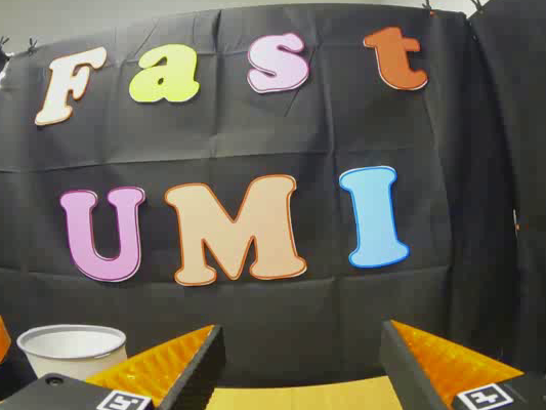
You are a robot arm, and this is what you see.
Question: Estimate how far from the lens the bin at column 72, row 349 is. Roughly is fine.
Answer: 59 cm.

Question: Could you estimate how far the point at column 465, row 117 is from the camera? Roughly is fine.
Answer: 92 cm.

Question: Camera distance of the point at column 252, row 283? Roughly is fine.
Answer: 87 cm.

